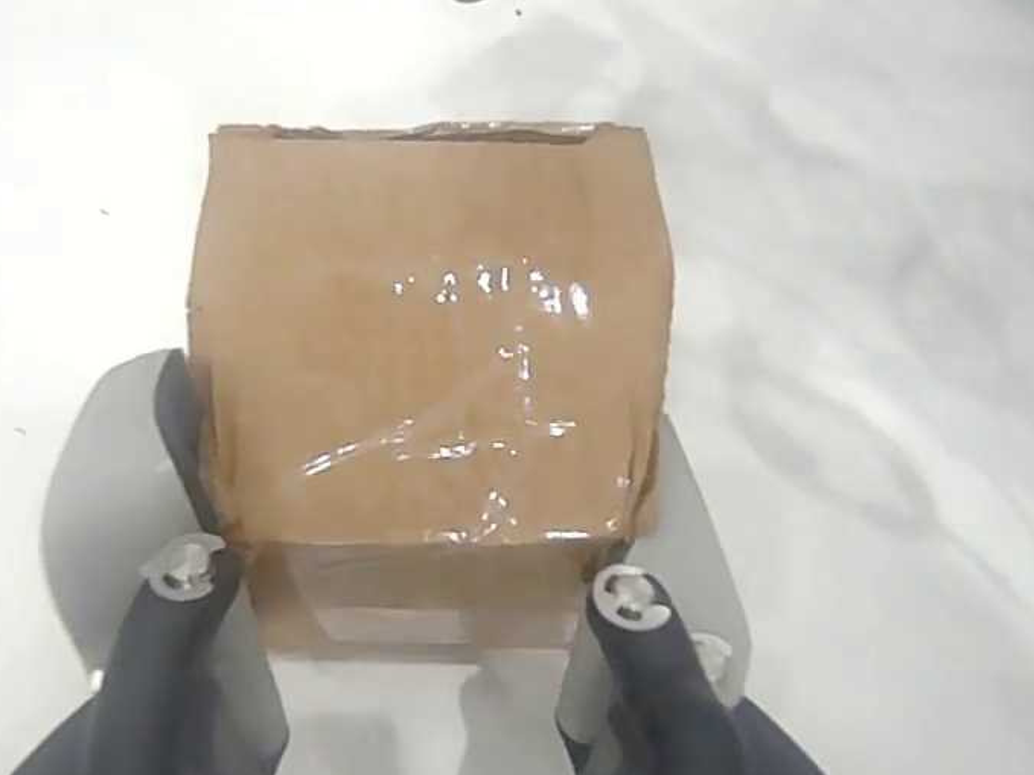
Q: From this vantage point, how far off is the carton at (430, 309)? Round it. Spell it out.
A: four inches
Q: Wider than 4 inches? I mean the carton at (430, 309).
A: no
